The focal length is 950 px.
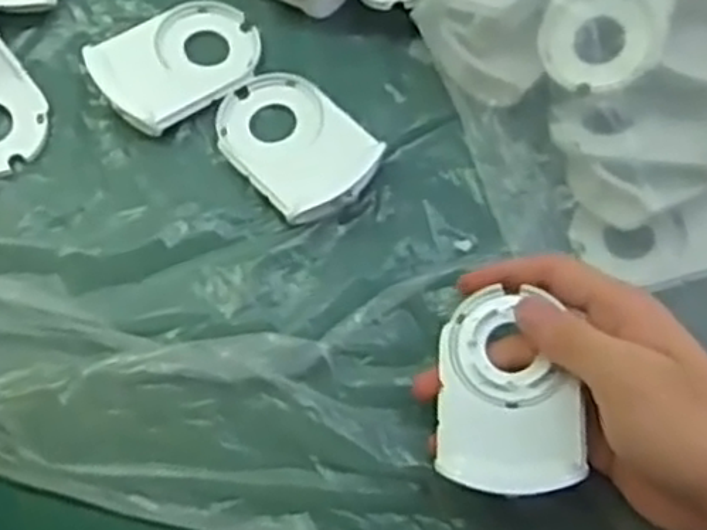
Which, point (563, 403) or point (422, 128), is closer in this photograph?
point (563, 403)

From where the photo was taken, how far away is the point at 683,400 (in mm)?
335

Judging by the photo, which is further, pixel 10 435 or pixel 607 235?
pixel 607 235

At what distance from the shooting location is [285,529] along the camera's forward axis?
0.391 m

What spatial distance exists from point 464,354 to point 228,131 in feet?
0.554

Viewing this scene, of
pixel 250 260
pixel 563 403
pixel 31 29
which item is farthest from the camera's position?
pixel 31 29

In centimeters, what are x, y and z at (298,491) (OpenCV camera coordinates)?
(-2.3, 9.4, 39.6)

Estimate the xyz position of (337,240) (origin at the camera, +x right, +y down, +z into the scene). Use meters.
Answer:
(-0.007, -0.012, 0.450)

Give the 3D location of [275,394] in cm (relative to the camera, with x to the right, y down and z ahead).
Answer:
(-3.2, 5.4, 39.6)

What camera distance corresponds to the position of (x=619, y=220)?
0.431m

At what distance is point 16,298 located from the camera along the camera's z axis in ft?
1.396

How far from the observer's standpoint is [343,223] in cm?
45.3

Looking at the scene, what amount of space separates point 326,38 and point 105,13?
4.56 inches

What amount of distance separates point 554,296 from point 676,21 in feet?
0.469

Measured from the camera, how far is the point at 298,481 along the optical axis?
397mm

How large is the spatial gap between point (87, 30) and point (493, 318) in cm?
26.2

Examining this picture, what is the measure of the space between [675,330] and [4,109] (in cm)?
32.9

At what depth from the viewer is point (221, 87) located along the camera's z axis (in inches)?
18.80

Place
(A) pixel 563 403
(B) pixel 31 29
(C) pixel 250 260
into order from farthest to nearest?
(B) pixel 31 29
(C) pixel 250 260
(A) pixel 563 403

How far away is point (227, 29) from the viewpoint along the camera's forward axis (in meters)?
0.493

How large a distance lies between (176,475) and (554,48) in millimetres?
258

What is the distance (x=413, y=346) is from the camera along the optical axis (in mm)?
419
